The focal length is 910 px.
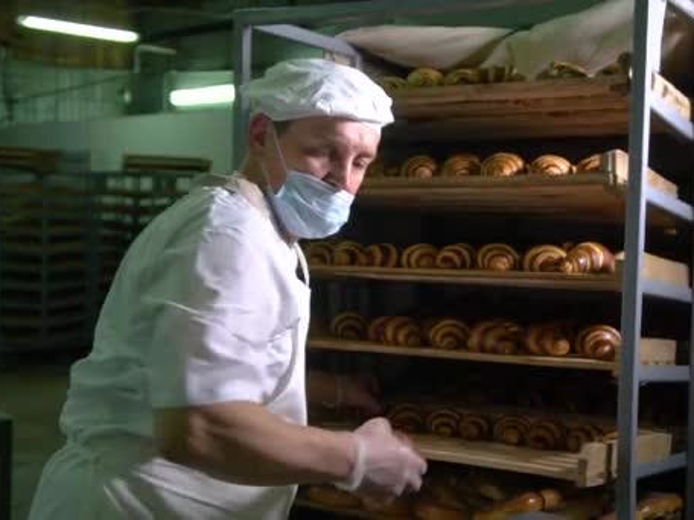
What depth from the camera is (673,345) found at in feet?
8.33

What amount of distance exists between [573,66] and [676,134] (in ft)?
1.09

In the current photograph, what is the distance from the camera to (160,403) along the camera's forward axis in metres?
1.29

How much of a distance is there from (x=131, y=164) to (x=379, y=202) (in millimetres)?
6338

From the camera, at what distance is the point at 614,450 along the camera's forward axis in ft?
7.36

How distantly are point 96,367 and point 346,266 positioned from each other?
1165 mm

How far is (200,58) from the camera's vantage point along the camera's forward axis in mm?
10353

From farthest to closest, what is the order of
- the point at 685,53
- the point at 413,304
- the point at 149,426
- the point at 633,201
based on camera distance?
the point at 413,304
the point at 685,53
the point at 633,201
the point at 149,426

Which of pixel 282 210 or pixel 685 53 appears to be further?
pixel 685 53

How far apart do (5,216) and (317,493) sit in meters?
5.96

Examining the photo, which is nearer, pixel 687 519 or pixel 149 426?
pixel 149 426

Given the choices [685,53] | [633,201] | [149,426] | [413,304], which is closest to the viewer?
[149,426]

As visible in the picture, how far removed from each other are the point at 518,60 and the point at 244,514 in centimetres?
175

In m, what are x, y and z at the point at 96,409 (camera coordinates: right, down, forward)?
(-0.43, 0.26, 1.56)

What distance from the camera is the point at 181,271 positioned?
1.33 meters

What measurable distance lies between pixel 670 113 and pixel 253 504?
4.67 feet

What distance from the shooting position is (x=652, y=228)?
9.42 ft

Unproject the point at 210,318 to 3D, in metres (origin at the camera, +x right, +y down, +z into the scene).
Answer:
(-0.19, 0.08, 1.29)

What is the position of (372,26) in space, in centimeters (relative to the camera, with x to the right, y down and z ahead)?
(9, -83, 321)

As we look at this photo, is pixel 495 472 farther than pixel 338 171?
Yes

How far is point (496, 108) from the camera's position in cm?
255

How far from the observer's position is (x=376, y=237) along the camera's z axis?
304 centimetres

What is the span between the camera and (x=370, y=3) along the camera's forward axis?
251 centimetres
